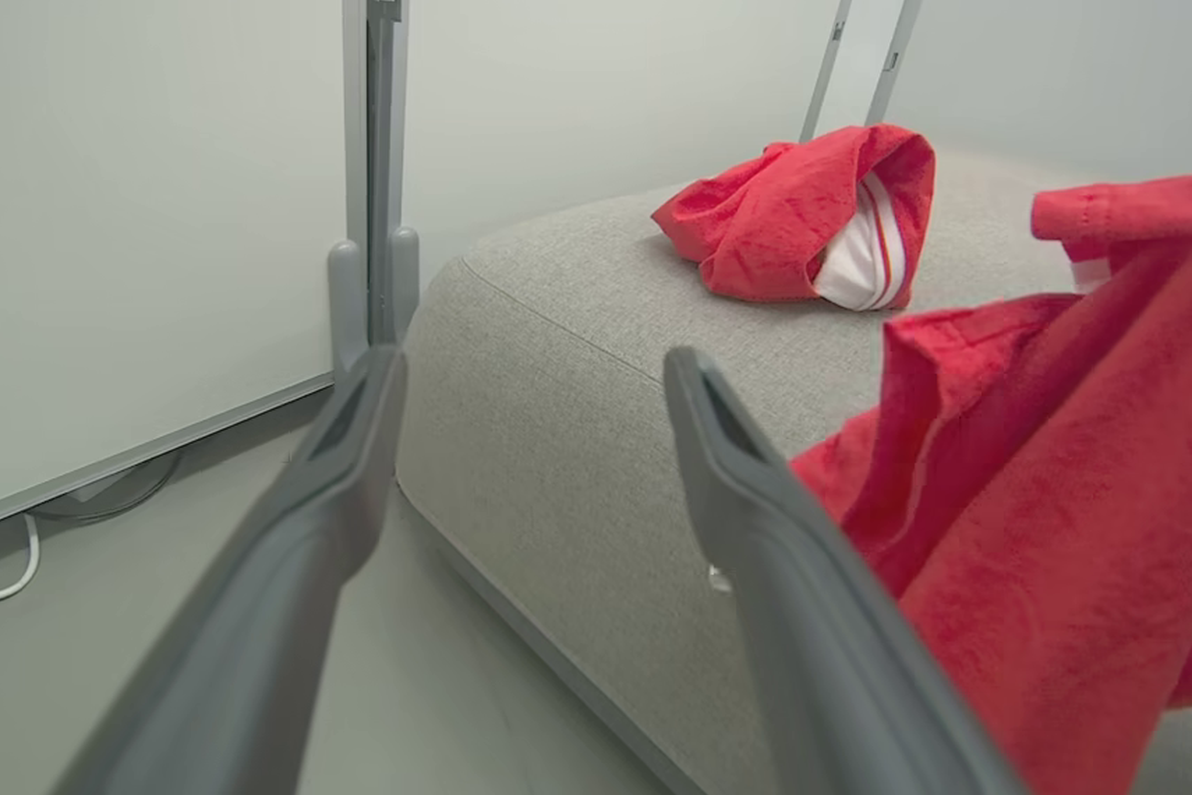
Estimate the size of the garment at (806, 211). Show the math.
Real size ≈ 15.9 cm
Opposite edges: (666, 200), (928, 221)
Apparent size = √((928 − 666)² + (221 − 200)²) = 263 px
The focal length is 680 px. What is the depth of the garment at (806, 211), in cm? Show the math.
Distance from the camera = focal length × real size / apparent size = 680 × 15.9 / 263 = 41.1 cm
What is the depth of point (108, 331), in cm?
58.5
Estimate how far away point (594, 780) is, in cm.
50.8
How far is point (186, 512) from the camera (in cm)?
68.9
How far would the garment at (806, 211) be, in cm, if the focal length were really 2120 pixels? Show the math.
Distance from the camera = focal length × real size / apparent size = 2120 × 15.9 / 263 = 128.2 cm
